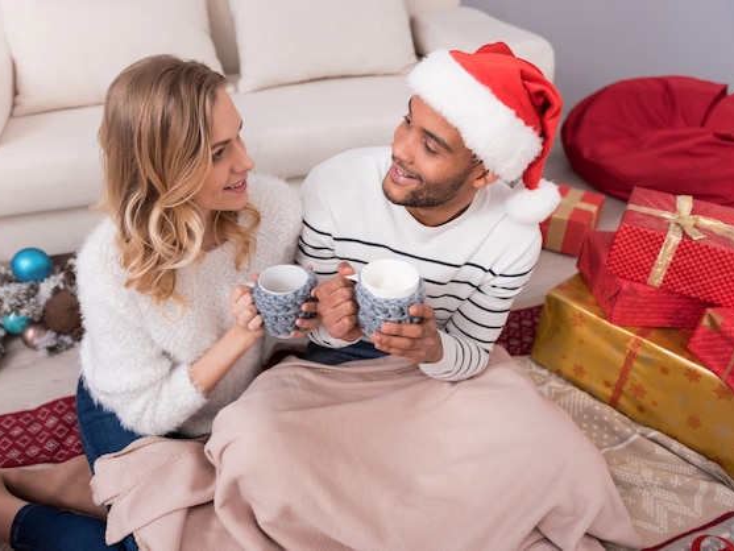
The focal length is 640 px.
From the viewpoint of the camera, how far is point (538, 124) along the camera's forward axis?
1.14 meters

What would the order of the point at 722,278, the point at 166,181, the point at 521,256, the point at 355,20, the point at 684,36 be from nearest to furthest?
the point at 166,181 < the point at 521,256 < the point at 722,278 < the point at 355,20 < the point at 684,36

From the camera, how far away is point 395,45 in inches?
93.2

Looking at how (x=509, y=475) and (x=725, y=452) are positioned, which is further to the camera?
(x=725, y=452)

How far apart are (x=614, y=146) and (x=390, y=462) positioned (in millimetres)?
1864

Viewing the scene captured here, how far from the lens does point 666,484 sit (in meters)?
1.55

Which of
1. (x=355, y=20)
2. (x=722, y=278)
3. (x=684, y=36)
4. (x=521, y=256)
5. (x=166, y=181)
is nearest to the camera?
(x=166, y=181)

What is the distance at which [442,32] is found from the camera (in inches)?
94.4

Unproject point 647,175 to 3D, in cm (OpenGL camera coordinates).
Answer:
(107, 38, -246)

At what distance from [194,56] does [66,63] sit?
0.40 meters

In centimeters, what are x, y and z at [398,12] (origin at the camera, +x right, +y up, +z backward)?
(12, 99, -239)

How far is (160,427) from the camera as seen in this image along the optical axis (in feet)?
4.06

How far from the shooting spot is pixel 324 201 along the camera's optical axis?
1.30 metres

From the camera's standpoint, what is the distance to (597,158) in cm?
257

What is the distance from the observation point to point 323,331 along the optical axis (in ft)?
4.46

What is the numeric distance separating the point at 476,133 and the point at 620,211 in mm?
1686

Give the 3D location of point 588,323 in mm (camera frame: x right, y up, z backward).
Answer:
(581, -126, -1684)

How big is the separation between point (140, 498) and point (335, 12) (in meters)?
1.78

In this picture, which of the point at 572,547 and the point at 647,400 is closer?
the point at 572,547

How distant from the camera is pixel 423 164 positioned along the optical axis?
3.79 ft

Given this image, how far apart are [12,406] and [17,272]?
402 millimetres

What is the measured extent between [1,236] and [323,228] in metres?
1.18

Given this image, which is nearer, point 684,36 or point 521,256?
point 521,256
